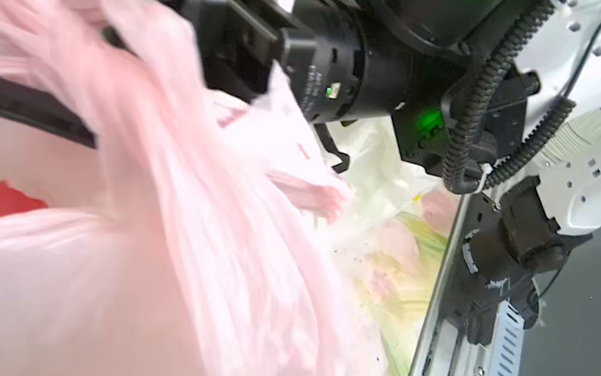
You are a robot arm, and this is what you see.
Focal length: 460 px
### Is it the case that pixel x=458, y=91 lies farther from the camera than pixel x=288, y=78?
Yes.

### How far from the camera would you say pixel x=14, y=88 is? Report lengths in inches.
5.4

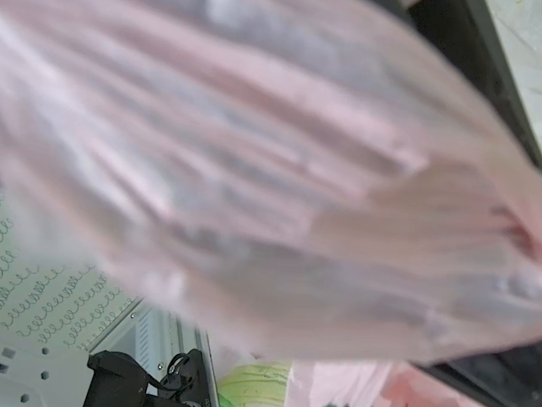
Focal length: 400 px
### Is it the case that pixel x=9, y=386 lies farther from the camera than pixel x=257, y=400?
No.

### How far from the camera would you say pixel x=218, y=388 is? Report lengths in inches.
19.3

